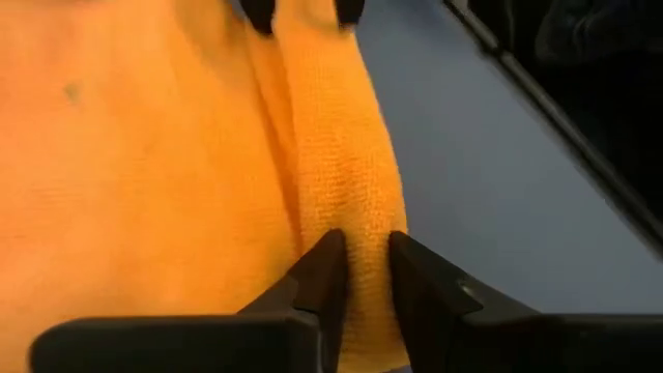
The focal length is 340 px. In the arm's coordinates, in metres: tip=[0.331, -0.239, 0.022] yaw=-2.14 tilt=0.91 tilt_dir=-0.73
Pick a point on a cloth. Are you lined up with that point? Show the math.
Cloth: at (197, 148)
Spot straight below the gripper: (365, 248)
Offset right in the picture: about -0.062 m
Offset up in the picture: about 0.040 m
Picture right, in the arm's axes = (cos(yaw), sin(yaw)) = (cos(-2.14), sin(-2.14)) = (-0.539, -0.842)
Picture up, in the arm's axes = (-sin(yaw), cos(yaw)) = (0.842, -0.539)
Move = offset right * picture right + offset up * picture up = -0.062 * (-0.539, -0.842) + 0.040 * (0.842, -0.539) = (0.067, 0.031) m
Goal = tip + move = (0.331, -0.239) + (0.067, 0.031) = (0.398, -0.208) m
Distance to move = sqrt(0.067^2 + 0.031^2) = 0.074 m
Lined up (within 0.02 m)? 0.074 >= 0.02, so no
